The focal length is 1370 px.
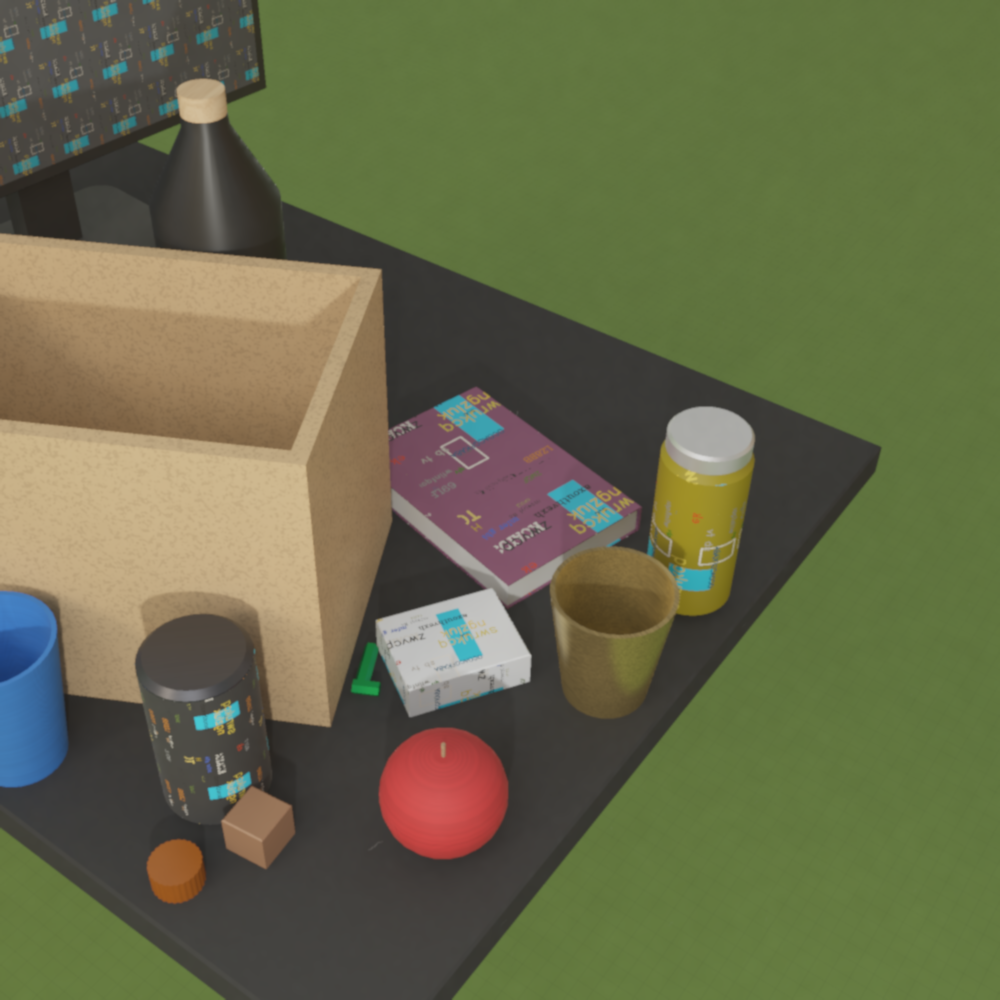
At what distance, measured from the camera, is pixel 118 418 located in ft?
3.238

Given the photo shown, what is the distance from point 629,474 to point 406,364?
0.232 metres

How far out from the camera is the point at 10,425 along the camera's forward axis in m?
0.757

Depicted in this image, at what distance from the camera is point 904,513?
7.089 ft

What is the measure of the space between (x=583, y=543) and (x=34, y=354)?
0.411 m

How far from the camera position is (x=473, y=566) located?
980 millimetres

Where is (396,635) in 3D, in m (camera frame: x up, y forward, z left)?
(-0.090, 0.906, 0.069)

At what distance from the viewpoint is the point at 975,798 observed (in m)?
1.750

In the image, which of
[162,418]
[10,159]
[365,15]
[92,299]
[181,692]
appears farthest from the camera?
[365,15]

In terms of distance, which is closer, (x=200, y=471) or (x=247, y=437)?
(x=200, y=471)

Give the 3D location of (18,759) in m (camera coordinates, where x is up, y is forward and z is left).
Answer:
(-0.156, 0.821, 0.289)

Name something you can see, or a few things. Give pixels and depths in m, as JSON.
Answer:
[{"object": "can", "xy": [204, 714], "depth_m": 0.752}, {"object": "hex key", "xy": [366, 673], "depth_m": 0.905}]

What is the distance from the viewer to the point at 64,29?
118.1 centimetres

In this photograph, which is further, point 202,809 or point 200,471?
point 202,809

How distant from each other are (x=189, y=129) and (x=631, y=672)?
446mm

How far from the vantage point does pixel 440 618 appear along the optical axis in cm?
91.8

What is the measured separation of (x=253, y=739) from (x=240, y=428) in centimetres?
26.8

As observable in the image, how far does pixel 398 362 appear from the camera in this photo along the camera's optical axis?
118.3 centimetres
